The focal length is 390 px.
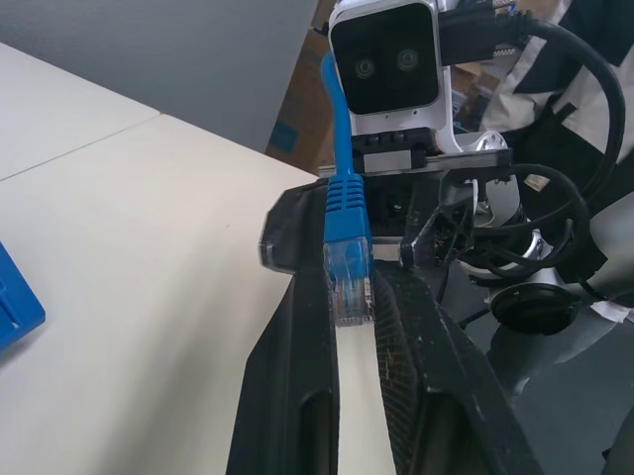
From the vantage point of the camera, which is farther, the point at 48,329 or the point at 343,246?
the point at 48,329

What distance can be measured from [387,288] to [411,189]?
0.091 meters

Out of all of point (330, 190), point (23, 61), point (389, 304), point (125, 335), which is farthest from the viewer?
point (23, 61)

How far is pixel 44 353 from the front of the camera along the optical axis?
22.0 cm

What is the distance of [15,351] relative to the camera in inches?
8.45

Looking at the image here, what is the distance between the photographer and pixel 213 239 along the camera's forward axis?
37.2 cm

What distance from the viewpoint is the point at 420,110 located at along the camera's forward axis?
15.9 cm

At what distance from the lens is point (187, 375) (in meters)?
0.247

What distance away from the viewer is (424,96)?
0.154m

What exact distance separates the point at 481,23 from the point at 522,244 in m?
0.195

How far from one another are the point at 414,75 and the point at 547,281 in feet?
0.756

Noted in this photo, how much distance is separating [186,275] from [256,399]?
27.6 centimetres

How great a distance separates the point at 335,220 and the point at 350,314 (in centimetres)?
2.6

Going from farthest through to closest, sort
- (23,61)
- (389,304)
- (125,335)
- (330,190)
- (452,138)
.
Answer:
(23,61), (125,335), (452,138), (330,190), (389,304)

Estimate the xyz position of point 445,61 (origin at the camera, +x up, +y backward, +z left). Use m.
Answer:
(0.068, -0.148, -0.049)

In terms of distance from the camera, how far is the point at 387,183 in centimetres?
16.9

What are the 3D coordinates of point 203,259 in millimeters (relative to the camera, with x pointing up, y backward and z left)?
(-18, -342, 99)

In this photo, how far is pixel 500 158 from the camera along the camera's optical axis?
0.171m

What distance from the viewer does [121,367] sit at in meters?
0.232

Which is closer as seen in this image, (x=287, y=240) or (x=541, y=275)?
(x=287, y=240)

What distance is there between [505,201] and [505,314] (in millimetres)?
102

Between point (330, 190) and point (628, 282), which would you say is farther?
point (628, 282)

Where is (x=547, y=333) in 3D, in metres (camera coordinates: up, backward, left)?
(-0.079, -0.321, -0.191)
